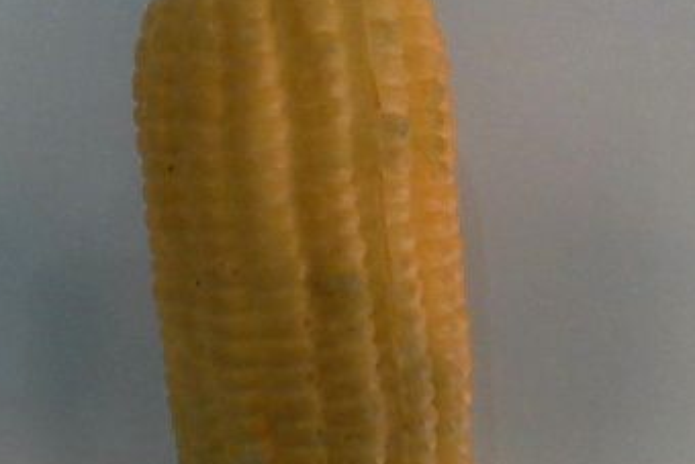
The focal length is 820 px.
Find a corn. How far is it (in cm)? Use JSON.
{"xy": [295, 99], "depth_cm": 10.9}
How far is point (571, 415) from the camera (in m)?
0.16
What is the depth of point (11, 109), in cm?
15.8
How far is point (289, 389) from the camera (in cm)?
11.1
